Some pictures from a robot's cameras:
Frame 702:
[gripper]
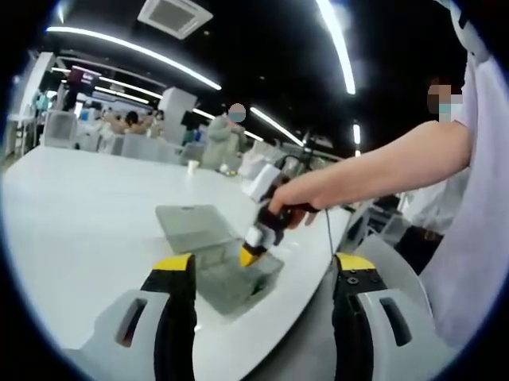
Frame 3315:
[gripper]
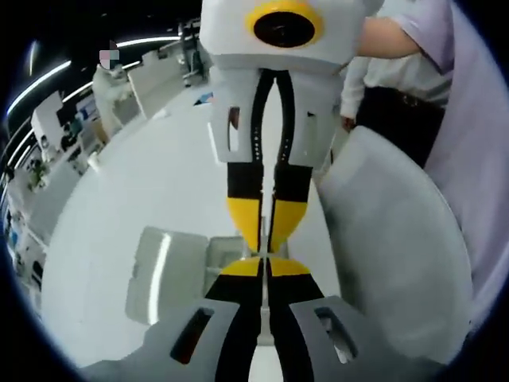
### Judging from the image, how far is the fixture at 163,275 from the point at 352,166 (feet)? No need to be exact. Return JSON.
{"value_ft": 1}

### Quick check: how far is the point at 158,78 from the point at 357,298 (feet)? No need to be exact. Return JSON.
{"value_ft": 5}

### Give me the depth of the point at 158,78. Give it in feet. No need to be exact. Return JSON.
{"value_ft": 3}

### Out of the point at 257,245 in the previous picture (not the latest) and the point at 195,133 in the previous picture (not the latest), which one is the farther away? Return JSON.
{"value": "point at 195,133 in the previous picture (not the latest)"}

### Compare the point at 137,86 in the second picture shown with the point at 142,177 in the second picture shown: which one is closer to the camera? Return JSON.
{"value": "point at 142,177 in the second picture shown"}

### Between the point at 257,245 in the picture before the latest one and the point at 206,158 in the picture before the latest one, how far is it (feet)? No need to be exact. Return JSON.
{"value_ft": 5}

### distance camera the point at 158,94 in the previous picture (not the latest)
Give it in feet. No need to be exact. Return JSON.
{"value_ft": 15}

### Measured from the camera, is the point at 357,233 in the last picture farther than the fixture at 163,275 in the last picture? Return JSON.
{"value": true}

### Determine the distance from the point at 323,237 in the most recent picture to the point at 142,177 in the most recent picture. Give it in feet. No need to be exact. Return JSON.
{"value_ft": 2}

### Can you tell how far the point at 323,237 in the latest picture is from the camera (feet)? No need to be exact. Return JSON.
{"value_ft": 1}

